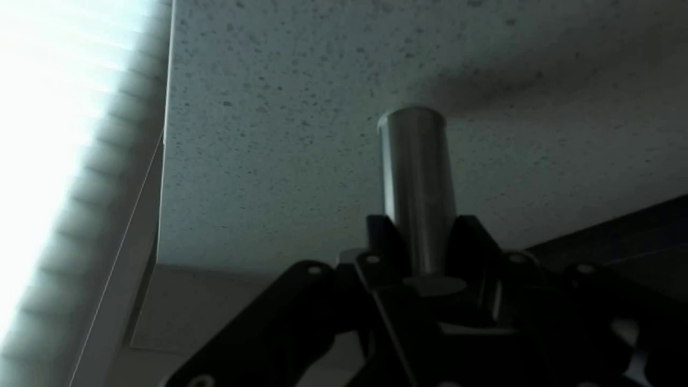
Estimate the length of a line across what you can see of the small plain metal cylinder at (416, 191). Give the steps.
Real span ~ 2.9 cm
Edges: (384, 194), (452, 188)
Apparent span = sqrt((452 - 384)**2 + (194 - 188)**2) = 68 px
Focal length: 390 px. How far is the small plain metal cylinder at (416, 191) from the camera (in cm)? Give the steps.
Depth = focal length * real span / apparent span = 390 * 2.9 / 68 = 16.6 cm
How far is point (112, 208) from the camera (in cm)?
58.3
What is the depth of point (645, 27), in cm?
14.9
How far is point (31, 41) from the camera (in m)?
0.625
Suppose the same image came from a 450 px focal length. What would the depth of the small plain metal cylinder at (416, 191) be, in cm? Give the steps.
Depth = focal length * real span / apparent span = 450 * 2.9 / 68 = 19.2 cm
